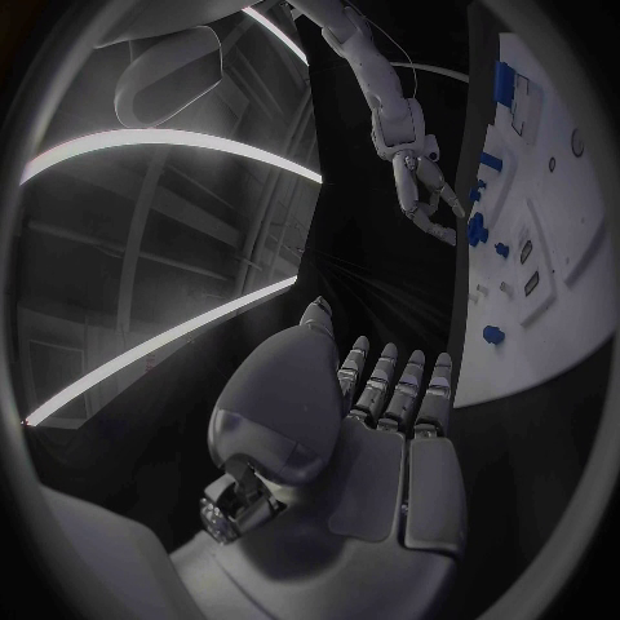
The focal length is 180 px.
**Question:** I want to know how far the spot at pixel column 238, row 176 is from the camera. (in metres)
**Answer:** 2.06 m

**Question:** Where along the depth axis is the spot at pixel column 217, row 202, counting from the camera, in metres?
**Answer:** 1.95 m

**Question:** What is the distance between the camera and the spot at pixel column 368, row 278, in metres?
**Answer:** 1.22 m

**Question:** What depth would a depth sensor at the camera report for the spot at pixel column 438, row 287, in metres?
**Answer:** 0.97 m

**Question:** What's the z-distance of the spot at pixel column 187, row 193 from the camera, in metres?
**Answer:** 1.58 m

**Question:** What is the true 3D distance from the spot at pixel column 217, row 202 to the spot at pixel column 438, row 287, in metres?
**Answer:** 2.49 m

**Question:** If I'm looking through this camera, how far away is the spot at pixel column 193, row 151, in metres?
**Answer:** 1.44 m

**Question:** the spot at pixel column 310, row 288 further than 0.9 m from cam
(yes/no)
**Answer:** Yes

